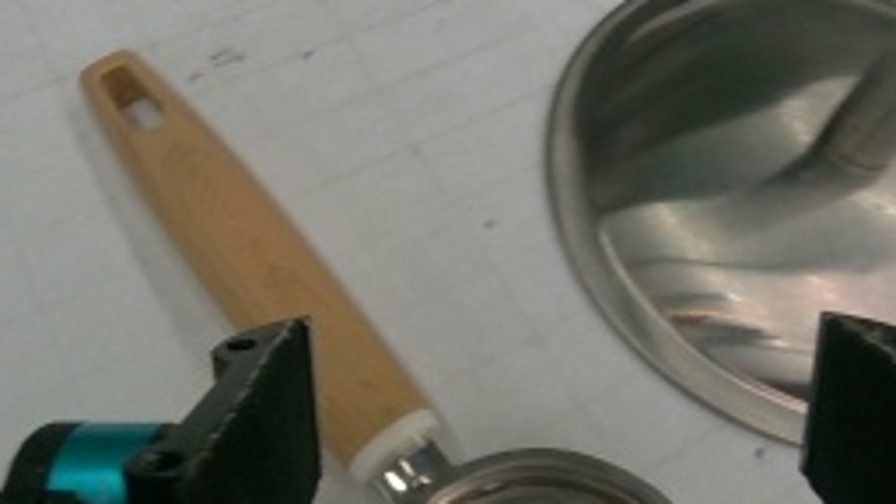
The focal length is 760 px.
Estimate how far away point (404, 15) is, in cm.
20.7
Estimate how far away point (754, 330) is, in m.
0.175
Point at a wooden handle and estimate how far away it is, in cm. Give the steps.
Position in the image: (264, 274)
Endpoints: (203, 279), (284, 217)
Apparent size = √((284 - 203)² + (279 - 217)²) = 102 px
Real size ≈ 2.1 cm
Depth = focal length · real size / apparent size = 760 · 2.1 / 102 = 15.6 cm
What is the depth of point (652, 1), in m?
0.212
